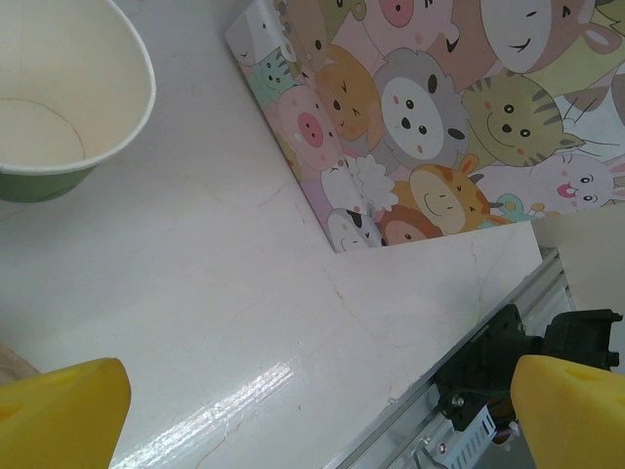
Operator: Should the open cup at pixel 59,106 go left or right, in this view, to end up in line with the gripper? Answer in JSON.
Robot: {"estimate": "right"}
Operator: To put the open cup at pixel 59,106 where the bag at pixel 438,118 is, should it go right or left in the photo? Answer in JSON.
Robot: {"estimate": "right"}
